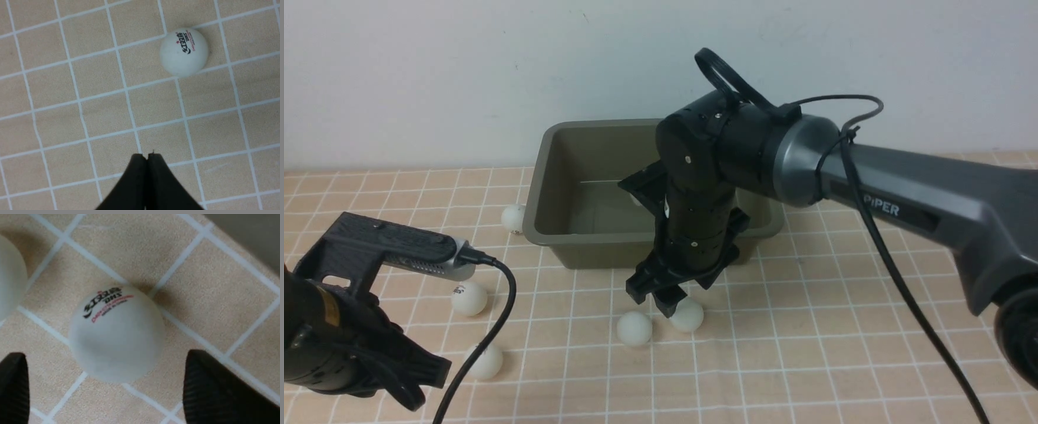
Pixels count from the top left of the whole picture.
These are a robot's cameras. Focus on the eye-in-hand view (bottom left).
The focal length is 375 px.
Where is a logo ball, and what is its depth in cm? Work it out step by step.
Position in the image: (117, 334)
Edge pixels: (109, 382), (124, 286)
Size in the image = √((124 - 109)² + (382 - 286)²) = 97 px
True size ≈ 3.8 cm
Depth = focal length × true size / size in the image = 375 × 3.8 / 97 = 14.7 cm
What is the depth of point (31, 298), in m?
0.172
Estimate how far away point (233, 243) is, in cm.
16.6
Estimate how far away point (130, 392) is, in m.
0.184
